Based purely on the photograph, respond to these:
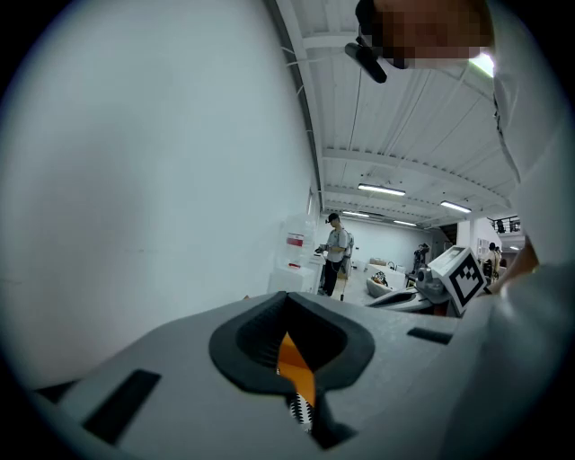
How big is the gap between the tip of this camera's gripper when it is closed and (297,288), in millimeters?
1107

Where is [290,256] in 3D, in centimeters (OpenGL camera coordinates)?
(3.5, -26.8, -122.7)

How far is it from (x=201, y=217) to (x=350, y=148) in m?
2.817

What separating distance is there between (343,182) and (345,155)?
1589 mm

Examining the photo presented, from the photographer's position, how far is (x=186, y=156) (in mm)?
369

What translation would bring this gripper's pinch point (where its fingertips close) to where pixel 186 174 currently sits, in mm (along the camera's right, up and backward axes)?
(-353, 235, -277)

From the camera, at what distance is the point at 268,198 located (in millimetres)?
1027

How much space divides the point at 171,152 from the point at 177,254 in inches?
13.49

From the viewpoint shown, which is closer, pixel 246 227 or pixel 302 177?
pixel 246 227

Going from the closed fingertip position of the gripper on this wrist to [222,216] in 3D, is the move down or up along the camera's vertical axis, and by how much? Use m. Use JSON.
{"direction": "up", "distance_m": 0.102}

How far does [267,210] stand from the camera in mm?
1049

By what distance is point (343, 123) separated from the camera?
5.640 ft

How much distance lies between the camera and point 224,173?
0.558m

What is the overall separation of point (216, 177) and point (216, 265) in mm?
408

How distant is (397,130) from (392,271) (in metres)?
3.749

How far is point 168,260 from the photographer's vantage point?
364 millimetres

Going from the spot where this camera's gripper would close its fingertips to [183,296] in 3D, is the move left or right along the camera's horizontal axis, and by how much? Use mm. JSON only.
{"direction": "left", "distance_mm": 413}

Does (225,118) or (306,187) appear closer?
(225,118)

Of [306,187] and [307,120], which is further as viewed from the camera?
[306,187]

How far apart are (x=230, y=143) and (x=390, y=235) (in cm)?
615.3

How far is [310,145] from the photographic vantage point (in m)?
2.341

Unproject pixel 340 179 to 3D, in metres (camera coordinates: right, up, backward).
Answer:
(1.566, 1.399, -3.652)

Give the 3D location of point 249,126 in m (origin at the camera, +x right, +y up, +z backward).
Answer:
(-0.210, 0.569, -0.643)

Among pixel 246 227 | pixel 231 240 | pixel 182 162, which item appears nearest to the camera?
pixel 182 162

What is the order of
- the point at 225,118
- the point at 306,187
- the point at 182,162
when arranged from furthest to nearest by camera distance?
the point at 306,187 > the point at 225,118 > the point at 182,162

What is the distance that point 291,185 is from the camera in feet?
5.110

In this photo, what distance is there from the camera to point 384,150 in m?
2.031
